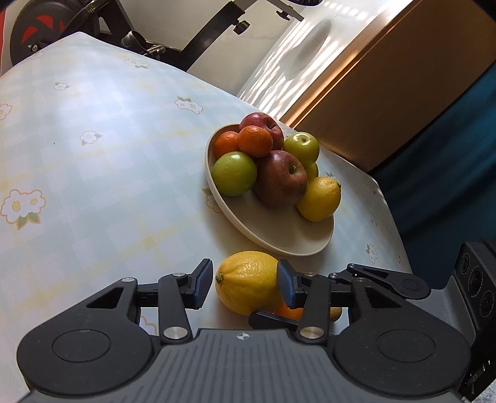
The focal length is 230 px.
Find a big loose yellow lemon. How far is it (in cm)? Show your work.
Pixel: (248, 282)
Opposite edges: (243, 251), (251, 313)
Apparent size = sqrt((251 - 243)^2 + (313 - 251)^2) = 63 px
Real size: about 4.5 cm
Depth = focal length * real size / apparent size = 230 * 4.5 / 63 = 16.4 cm
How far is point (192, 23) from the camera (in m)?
0.714
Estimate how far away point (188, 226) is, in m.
0.212
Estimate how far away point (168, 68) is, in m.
0.346
